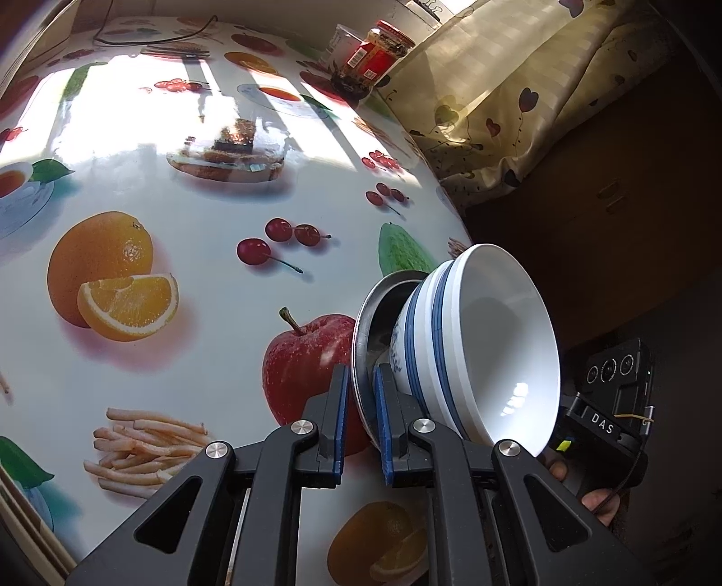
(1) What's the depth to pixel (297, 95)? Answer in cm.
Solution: ~25.3 cm
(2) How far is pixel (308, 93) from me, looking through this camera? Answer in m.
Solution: ~0.272 m
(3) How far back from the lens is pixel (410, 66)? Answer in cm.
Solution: ~41.9 cm
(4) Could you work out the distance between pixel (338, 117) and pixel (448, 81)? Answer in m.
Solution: ~0.335 m
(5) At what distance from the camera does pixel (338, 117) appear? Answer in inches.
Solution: ~11.1 in
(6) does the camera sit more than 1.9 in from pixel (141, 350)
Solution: yes
